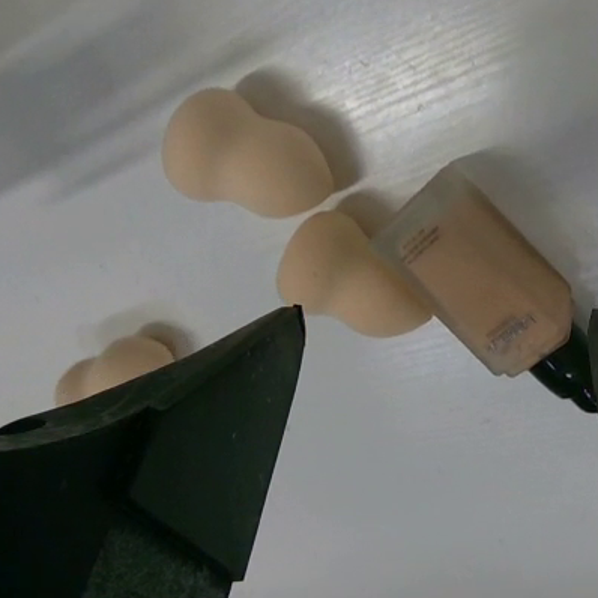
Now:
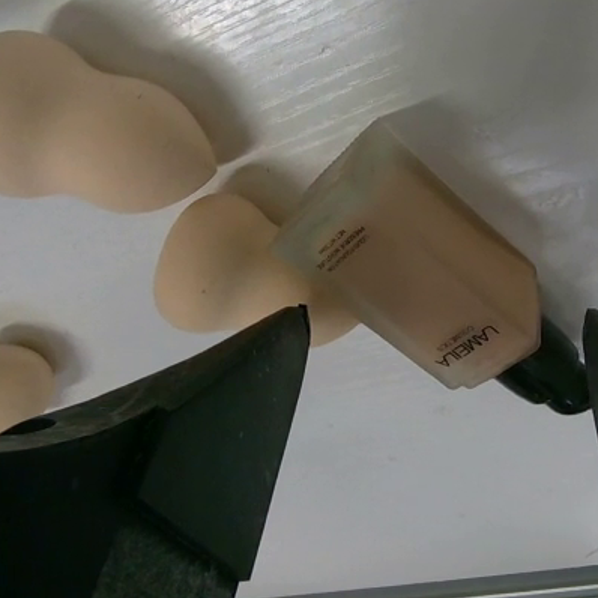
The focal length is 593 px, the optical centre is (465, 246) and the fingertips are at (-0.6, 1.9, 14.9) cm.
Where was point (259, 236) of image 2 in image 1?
[358, 238]
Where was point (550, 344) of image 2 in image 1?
[579, 346]
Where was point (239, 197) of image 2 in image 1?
[345, 215]
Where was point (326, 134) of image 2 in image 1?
[416, 171]
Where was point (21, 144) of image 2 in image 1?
[208, 163]
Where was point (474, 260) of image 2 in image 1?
[519, 264]
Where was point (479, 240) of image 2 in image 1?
[525, 253]
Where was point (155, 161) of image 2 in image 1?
[294, 178]
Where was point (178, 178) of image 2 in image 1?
[306, 193]
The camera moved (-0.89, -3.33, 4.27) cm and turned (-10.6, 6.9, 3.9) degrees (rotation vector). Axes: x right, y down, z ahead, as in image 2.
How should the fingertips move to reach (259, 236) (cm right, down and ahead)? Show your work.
Same point in image 1: (358, 238)
Lens distortion: small
With the camera's turn undone = (358, 238) rotated by (10.6, -6.9, -3.9) degrees = (275, 135)
Shift in y = 135 - 236 = -101 px
Pixels from centre = 135 - 246 = -111 px
Depth = (focal length × move down - pixels from centre × move ahead) / shift = (593 × (-3.33) - (-111) × 4.27) / (-101) = (-1974.69 - (-473.97)) / (-101) = -1500.72 / (-101) = 14.9 cm
Right of the camera = (x - centre x) × depth / focal length = (259 - 465) × 14.9 / 593 = -5.2 cm
Down from the camera = (y - centre y) × depth / focal length = (236 - 246) × 14.9 / 593 = -0.3 cm
From the fingertips = (right, down, depth) - fingertips = (-5.2, -0.3, 14.9) - (-0.6, 1.9, 14.9) = (-4.6, -2.2, 0.0) cm
If I closed now, would that point be between the fingertips? no
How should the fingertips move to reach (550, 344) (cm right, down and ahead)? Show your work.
Same point in image 1: (579, 346)
Lens distortion: small
With the camera's turn undone = (579, 346) rotated by (10.6, -6.9, -3.9) degrees = (508, 229)
Shift in y = 229 - 344 = -115 px
Pixels from centre = 229 - 246 = -17 px
Depth = (focal length × move down - pixels from centre × move ahead) / shift = (593 × (-3.33) - (-17) × 4.27) / (-115) = (-1974.69 - (-72.59)) / (-115) = -1902.1 / (-115) = 16.5 cm
Right of the camera = (x - centre x) × depth / focal length = (550 - 465) × 16.5 / 593 = 2.4 cm
Down from the camera = (y - centre y) × depth / focal length = (344 - 246) × 16.5 / 593 = 2.7 cm
From the fingertips = (right, down, depth) - fingertips = (2.4, 2.7, 16.5) - (-0.6, 1.9, 14.9) = (3.0, 0.8, 1.6) cm
If I closed now, would that point be between the fingertips? maybe
